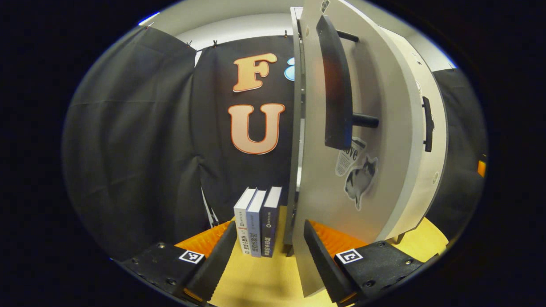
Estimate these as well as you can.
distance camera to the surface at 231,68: 71.0 cm
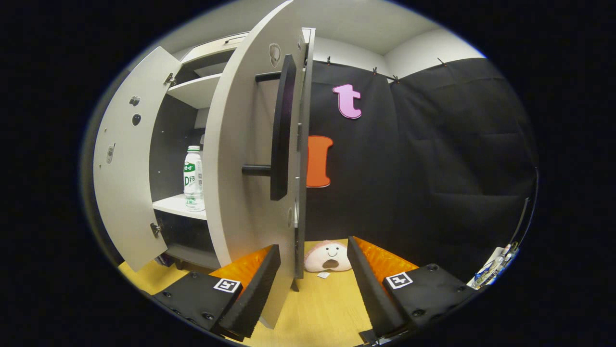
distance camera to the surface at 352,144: 91.0 cm
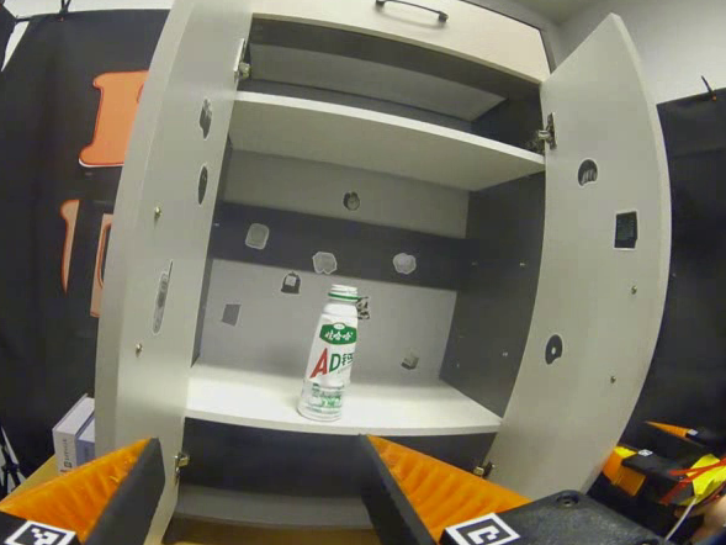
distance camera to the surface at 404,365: 79.2 cm
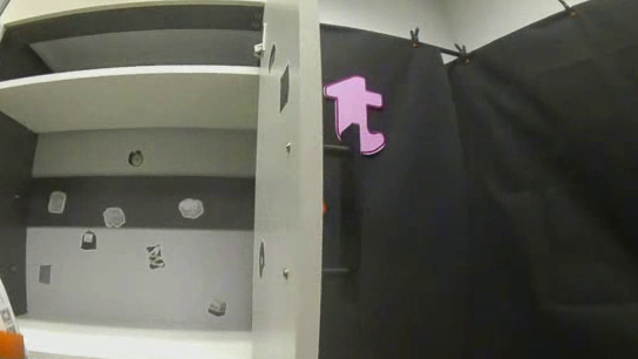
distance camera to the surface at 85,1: 54.4 cm
